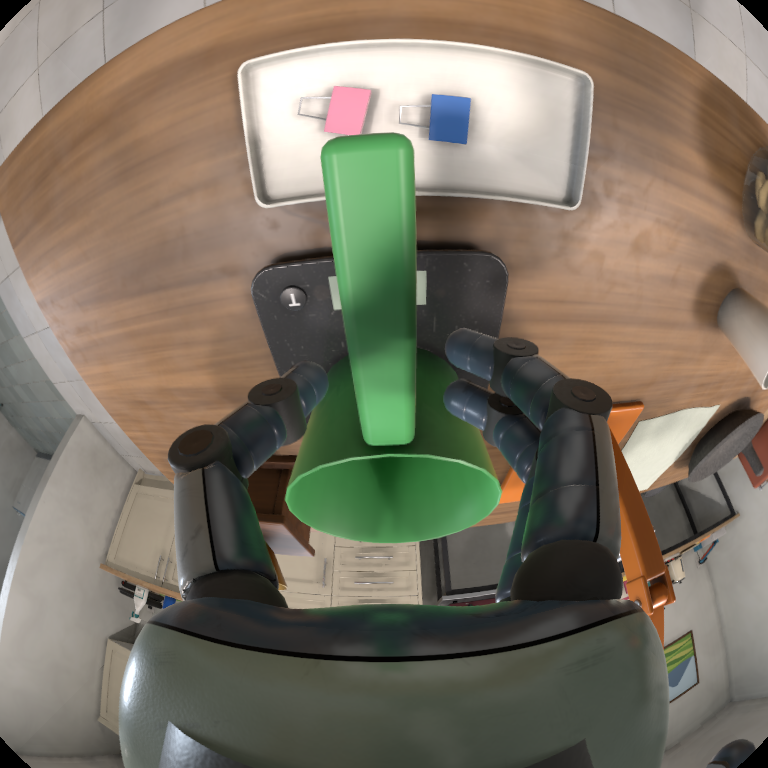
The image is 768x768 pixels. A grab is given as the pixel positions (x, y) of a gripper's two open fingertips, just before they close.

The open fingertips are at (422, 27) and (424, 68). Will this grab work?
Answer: Yes

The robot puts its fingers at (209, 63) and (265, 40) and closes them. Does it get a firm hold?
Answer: No

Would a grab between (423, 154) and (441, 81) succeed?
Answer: Yes

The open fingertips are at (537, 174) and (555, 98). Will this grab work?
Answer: No

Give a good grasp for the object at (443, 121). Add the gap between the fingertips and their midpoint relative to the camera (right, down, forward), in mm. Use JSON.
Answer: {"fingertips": [[444, 88], [446, 153]], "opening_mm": 41, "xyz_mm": [34, -145, 128]}

